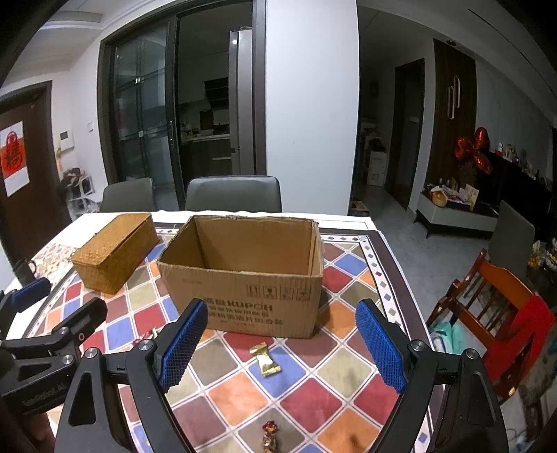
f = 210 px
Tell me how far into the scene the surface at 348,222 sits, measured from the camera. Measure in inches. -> 27.2
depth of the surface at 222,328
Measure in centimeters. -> 33.8
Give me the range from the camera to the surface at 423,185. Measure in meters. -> 2.080
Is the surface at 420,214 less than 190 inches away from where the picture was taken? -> Yes
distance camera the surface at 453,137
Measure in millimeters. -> 1627
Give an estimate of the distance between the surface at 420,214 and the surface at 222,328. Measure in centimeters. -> 257.5
